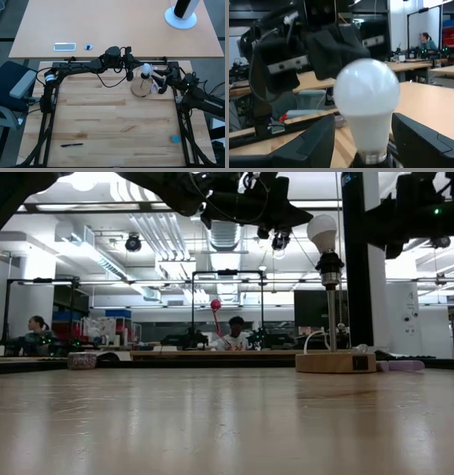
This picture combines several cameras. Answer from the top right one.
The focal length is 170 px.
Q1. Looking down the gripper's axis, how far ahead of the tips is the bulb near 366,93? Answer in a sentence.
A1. Only counting the approach direction, the bulb near 366,93 is forward of the fingertip plane by 0.019 m.

